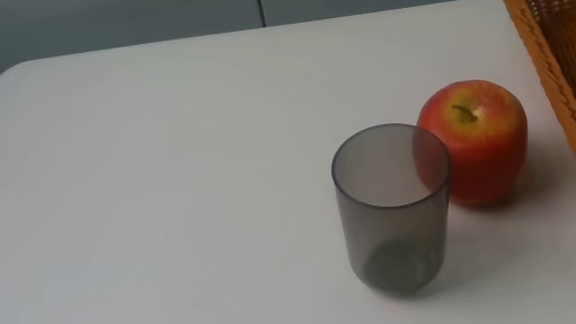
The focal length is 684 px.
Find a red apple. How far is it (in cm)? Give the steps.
Pixel: (473, 141)
Opposite edges: (455, 82), (507, 197)
Size in pixels = √((507 − 455)² + (197 − 82)²) = 126 px
Actual size ≈ 9.0 cm
Distance = focal length × actual size / size in pixels = 684 × 9.0 / 126 = 48.9 cm
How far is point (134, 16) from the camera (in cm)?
70.6
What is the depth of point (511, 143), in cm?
45.7
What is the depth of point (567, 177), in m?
0.513
